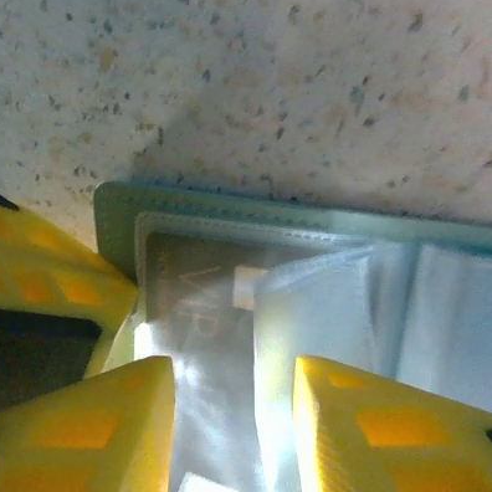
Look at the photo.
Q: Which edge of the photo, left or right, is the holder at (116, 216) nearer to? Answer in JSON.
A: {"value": "left"}
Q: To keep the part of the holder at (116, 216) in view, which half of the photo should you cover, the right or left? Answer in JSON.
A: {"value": "right"}
